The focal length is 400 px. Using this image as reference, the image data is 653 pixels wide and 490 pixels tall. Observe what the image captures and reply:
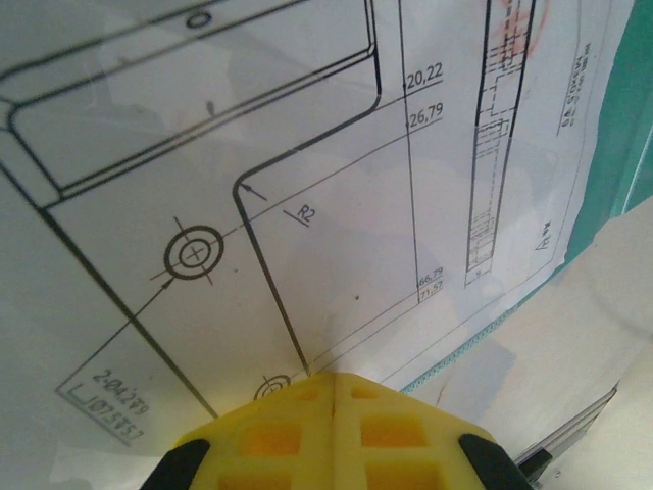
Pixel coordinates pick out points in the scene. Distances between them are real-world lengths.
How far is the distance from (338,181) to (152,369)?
0.159 feet

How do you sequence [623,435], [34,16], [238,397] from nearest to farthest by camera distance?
[34,16], [238,397], [623,435]

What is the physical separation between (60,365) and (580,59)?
13.0 cm

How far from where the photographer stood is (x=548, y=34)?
0.290ft

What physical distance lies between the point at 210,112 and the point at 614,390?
62.0 cm

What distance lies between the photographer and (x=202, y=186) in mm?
61

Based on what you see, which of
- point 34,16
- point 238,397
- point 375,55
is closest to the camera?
point 34,16

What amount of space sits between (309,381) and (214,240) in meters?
0.038

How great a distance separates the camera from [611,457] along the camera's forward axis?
1.714 ft

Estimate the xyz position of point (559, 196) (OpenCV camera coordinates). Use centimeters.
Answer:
(7.6, -1.6, 13.1)

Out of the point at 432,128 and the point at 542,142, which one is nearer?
the point at 432,128

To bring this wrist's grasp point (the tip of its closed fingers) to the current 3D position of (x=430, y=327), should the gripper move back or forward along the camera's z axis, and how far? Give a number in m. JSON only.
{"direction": "forward", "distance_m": 0.031}

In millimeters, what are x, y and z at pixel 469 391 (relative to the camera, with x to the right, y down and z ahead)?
(61, 63, 171)

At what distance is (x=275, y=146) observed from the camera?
0.066 m

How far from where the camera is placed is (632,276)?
0.240 m

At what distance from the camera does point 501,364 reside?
0.577 ft

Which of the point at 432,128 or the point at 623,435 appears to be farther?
the point at 623,435

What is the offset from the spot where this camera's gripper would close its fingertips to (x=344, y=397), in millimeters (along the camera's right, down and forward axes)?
(2, -5, -16)

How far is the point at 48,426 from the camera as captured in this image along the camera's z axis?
2.57 inches

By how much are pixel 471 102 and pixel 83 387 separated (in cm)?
9.2

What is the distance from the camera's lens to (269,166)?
0.067m

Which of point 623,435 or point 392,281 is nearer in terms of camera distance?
point 392,281

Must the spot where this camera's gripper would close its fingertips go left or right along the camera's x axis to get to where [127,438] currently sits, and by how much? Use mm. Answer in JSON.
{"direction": "left", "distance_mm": 40}

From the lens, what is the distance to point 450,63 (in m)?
0.078

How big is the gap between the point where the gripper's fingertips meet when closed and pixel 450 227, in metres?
0.051

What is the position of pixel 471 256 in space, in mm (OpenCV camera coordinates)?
(43, 4, 118)
